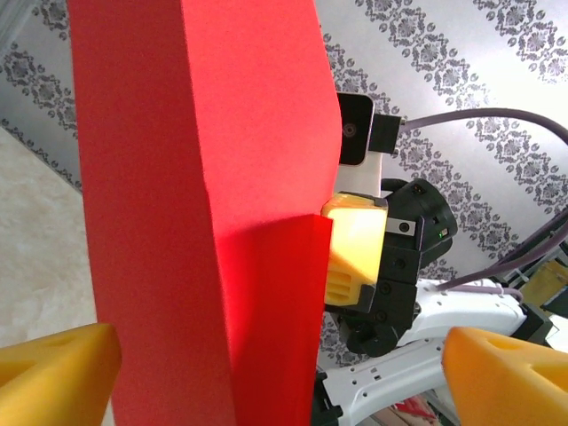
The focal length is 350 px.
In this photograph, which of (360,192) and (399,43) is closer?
(360,192)

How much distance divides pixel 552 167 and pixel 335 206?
29.29 inches

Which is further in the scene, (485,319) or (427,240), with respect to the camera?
(485,319)

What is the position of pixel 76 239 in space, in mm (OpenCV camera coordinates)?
(-315, 36, 542)

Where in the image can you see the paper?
(195, 222)

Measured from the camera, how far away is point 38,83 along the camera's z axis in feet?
2.20

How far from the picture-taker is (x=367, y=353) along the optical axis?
30.1 centimetres

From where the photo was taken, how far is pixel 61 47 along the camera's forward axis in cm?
65.3

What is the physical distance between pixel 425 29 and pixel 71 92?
0.67 metres

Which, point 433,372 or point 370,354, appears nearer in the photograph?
point 370,354

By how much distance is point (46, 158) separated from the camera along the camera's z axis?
2.311ft

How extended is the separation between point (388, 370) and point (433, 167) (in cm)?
41.0

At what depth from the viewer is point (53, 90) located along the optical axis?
67.4cm

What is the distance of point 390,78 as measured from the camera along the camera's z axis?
2.062ft

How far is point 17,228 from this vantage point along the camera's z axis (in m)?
0.47

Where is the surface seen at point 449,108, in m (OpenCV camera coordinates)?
(0.316, -0.198, 0.640)

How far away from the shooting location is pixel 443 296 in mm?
371
